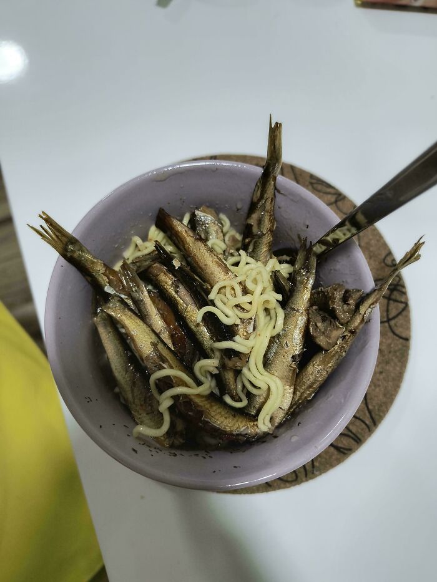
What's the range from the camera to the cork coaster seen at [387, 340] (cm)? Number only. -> 26.7
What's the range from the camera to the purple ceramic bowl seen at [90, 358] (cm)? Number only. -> 23.3
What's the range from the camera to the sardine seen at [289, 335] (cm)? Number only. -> 22.9
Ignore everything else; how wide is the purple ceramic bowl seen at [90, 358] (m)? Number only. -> 0.156
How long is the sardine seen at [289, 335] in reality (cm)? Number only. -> 9.1
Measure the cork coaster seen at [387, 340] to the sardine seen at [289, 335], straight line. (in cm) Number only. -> 7.3
